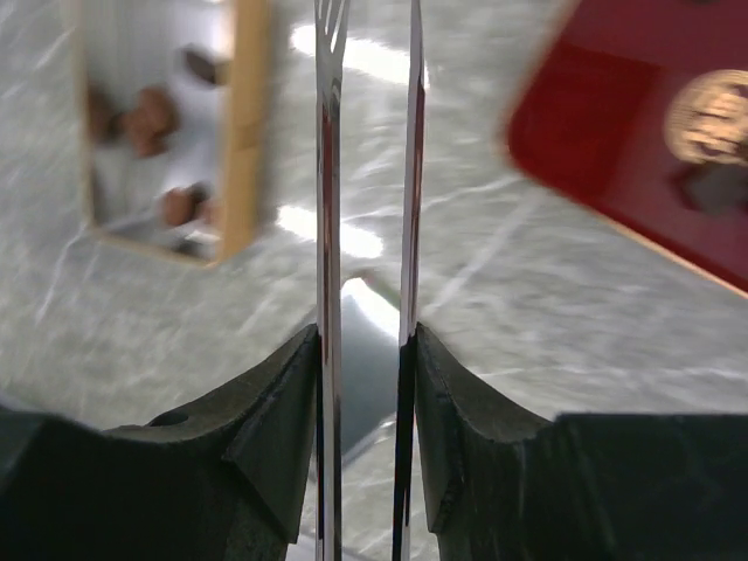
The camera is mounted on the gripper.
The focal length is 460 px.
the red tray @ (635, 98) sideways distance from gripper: Right by 15.9 cm
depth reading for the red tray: 28.0 cm
